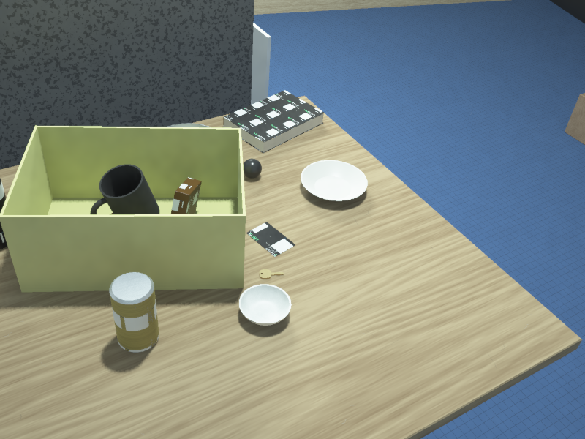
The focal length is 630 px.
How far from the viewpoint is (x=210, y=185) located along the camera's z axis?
129.3 centimetres

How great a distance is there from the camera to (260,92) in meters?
2.428

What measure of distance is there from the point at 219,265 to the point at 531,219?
6.727ft

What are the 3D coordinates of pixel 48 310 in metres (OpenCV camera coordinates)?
(-0.409, 0.153, 1.060)

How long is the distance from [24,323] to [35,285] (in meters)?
0.071

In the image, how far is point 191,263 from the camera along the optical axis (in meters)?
1.078

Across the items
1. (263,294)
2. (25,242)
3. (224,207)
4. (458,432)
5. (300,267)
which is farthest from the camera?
(458,432)

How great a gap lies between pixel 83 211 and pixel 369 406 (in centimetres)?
67.5

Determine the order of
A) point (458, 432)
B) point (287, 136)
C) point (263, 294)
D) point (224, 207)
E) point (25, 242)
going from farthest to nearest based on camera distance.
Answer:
point (458, 432) → point (287, 136) → point (224, 207) → point (263, 294) → point (25, 242)

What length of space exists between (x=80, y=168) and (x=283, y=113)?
1.689 feet

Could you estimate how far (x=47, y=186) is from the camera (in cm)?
123.9

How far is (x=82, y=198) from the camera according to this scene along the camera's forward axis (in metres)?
1.281

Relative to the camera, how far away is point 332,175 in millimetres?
1398

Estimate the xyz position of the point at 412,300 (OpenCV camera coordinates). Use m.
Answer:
(0.215, 0.145, 1.137)

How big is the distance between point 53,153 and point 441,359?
31.66 inches

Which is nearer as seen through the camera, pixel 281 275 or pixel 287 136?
pixel 281 275

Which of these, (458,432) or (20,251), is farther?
(458,432)

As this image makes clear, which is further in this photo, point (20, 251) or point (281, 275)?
point (281, 275)

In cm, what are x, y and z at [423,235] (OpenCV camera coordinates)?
(26.4, 3.2, 127.5)

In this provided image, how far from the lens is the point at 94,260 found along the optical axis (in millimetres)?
1054

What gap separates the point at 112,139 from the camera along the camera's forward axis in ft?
3.938

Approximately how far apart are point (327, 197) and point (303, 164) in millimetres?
129

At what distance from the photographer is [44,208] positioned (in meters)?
1.218
